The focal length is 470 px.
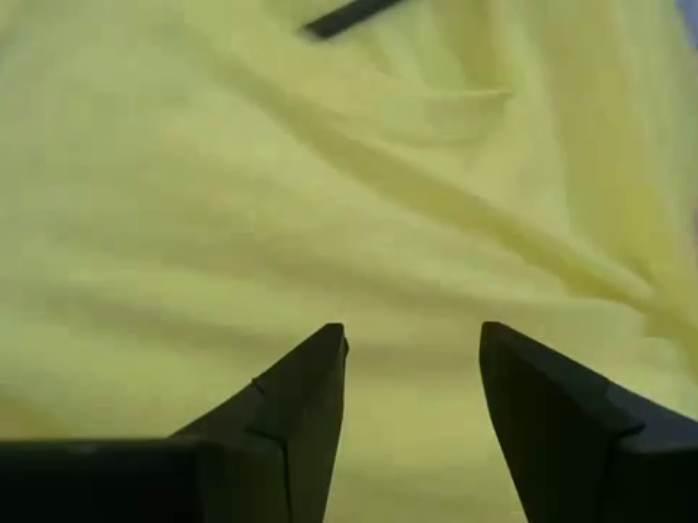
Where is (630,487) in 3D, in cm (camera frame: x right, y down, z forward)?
(3.4, 2.7, 5.4)

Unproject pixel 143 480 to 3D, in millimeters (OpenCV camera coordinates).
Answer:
(-16, 17, 36)

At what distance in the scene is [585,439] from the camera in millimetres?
63

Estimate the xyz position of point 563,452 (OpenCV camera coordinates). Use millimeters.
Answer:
(32, 29, 68)

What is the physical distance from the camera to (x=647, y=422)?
0.197 feet

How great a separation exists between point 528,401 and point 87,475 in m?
0.067

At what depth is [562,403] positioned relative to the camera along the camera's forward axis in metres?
0.069

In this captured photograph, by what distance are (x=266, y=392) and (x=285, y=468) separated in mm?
15

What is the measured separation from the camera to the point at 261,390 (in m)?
0.072

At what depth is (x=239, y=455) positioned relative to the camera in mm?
44

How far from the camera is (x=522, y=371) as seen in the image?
8.2cm

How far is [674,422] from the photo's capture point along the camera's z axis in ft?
0.197

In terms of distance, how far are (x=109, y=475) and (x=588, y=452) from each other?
0.058 m

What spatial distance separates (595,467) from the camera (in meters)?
0.061

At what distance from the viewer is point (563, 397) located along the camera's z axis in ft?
0.225

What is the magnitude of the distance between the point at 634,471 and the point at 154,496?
0.051 meters
